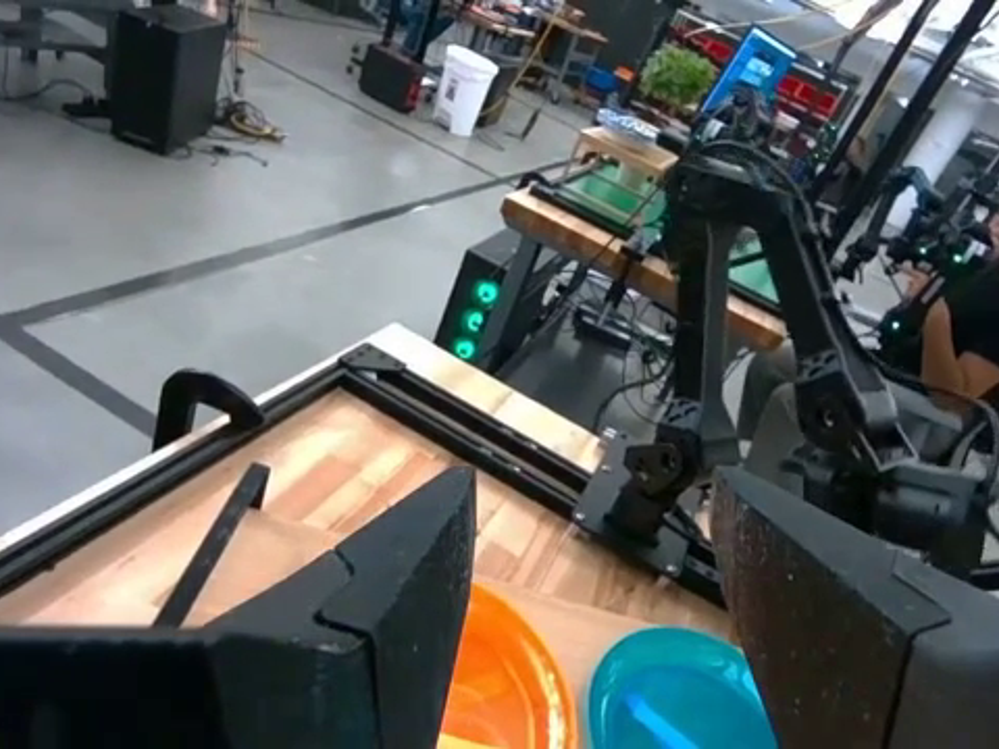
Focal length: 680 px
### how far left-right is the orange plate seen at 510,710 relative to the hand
Left 2.6 centimeters.

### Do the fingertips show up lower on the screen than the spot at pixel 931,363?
Yes.

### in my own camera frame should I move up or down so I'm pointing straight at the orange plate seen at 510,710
Down.

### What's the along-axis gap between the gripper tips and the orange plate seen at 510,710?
About 16.8 centimeters.

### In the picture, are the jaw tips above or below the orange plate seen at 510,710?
Above.

